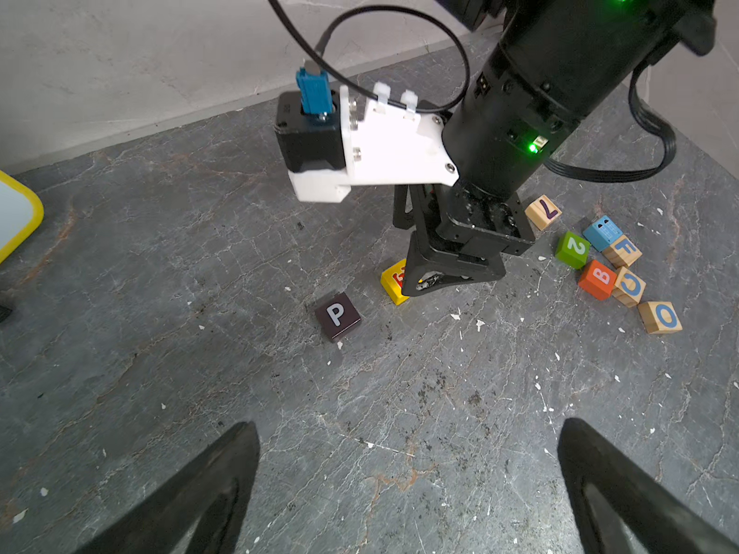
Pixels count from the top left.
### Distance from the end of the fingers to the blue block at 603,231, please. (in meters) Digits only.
0.36

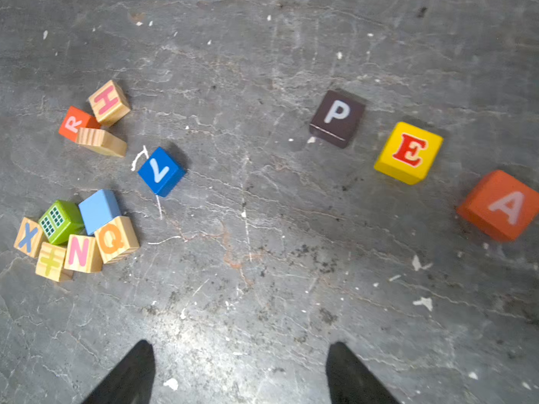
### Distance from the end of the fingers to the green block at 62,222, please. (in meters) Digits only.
0.22

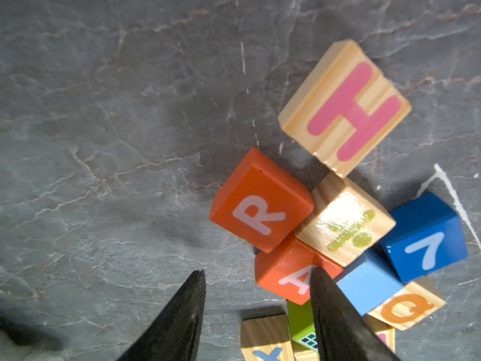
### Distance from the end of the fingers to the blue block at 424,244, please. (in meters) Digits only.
0.07

